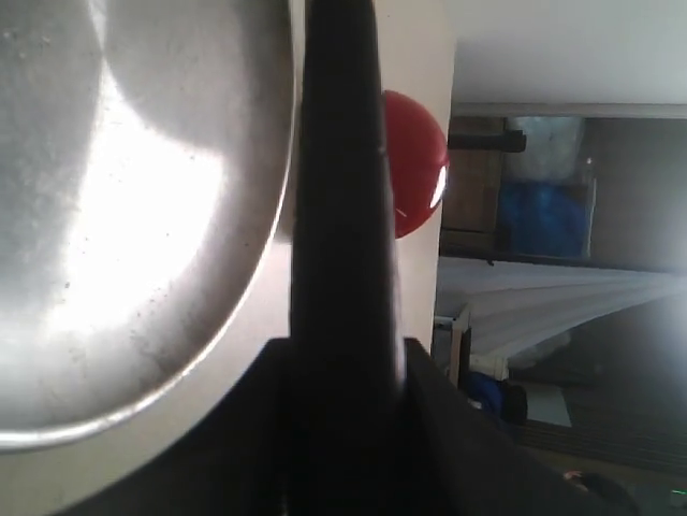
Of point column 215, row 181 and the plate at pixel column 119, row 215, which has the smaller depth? plate at pixel column 119, row 215
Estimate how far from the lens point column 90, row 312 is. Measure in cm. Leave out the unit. 15.2
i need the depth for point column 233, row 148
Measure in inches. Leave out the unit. 8.4
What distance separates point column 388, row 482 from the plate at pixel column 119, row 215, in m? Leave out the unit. 0.117
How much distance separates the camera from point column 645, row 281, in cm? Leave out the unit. 213.4
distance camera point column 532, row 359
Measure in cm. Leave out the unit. 422.0
